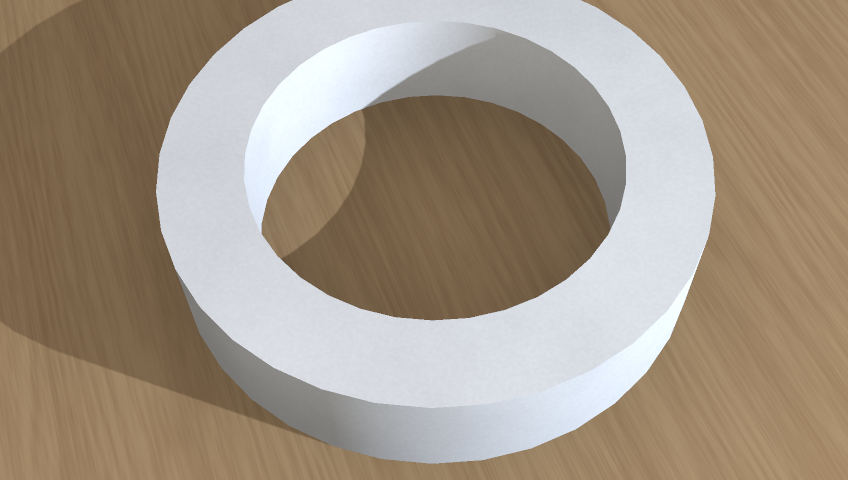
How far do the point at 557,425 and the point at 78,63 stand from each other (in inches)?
5.84

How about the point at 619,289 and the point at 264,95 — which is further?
the point at 264,95

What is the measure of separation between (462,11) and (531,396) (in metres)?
0.09

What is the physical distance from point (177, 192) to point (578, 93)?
8.7 cm

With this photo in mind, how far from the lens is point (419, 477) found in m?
0.20

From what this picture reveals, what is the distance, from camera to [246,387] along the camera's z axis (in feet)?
0.67

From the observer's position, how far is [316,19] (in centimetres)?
23.3

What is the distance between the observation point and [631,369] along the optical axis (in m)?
0.20

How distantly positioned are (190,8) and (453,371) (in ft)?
0.45

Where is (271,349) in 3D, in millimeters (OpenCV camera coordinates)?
(-27, 19, 186)

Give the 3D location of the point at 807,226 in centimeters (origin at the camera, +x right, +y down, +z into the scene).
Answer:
(8.3, -0.3, 22.9)

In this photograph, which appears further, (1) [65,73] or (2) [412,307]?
(1) [65,73]

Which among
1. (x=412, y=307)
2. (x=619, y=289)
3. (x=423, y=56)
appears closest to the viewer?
(x=619, y=289)

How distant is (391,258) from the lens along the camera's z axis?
22.6cm

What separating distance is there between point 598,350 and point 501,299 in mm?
38

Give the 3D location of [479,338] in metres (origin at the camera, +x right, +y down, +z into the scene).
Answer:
(0.010, 0.017, 0.187)

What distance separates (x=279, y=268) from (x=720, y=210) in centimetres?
9.9

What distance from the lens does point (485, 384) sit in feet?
0.60

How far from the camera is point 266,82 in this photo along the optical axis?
0.730 feet

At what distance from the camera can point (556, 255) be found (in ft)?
0.74

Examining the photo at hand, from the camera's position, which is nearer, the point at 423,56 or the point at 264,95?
the point at 264,95

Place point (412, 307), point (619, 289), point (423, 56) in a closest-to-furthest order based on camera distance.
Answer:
point (619, 289) < point (412, 307) < point (423, 56)

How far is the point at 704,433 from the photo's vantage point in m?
0.20
